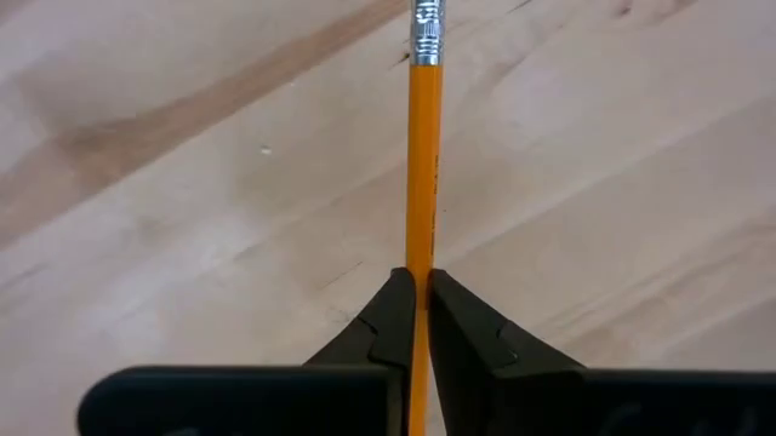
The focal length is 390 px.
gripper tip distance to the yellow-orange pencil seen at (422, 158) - 3.9 cm
